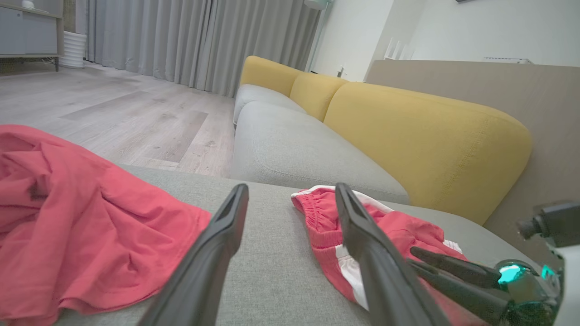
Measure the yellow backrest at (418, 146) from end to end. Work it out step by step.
Real size ≈ 111.4 cm
Endpoints: (324, 119), (518, 175)
Apparent size = sqrt((518 - 324)^2 + (175 - 119)^2) = 202 px
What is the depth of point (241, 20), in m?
3.035
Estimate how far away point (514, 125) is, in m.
0.664
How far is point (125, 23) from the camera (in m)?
2.769
